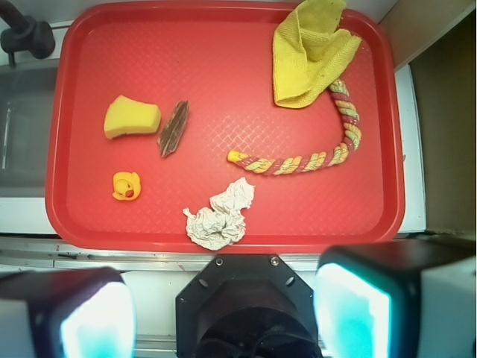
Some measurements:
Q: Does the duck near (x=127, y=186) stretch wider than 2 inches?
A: no
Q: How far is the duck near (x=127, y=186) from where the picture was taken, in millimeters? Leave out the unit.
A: 274
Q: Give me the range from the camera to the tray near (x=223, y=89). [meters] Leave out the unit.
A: 0.296
